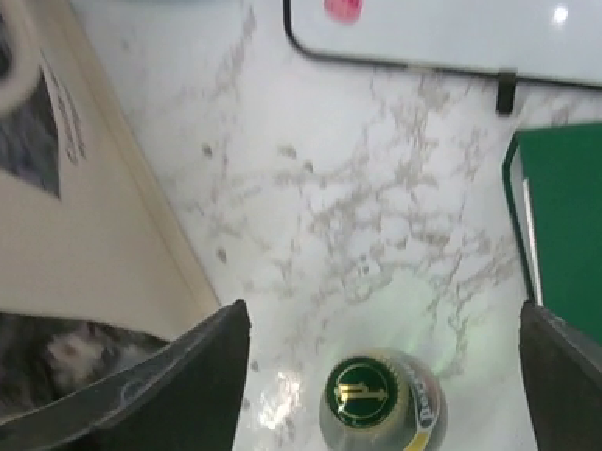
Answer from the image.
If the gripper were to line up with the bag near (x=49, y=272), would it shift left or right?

Left.

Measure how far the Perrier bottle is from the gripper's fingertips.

7.7 cm.

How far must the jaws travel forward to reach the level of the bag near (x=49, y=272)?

10.2 cm.

